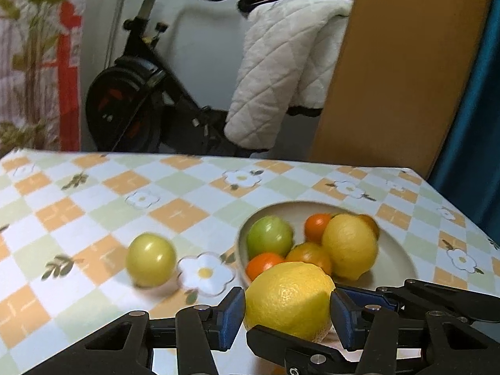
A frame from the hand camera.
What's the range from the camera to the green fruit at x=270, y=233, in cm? 27.1 cm
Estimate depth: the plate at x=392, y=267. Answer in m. 0.327 m
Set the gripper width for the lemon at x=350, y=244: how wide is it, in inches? 2.0 in
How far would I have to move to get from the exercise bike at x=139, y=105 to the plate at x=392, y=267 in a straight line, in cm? 111.1 cm
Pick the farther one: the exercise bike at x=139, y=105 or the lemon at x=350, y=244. the exercise bike
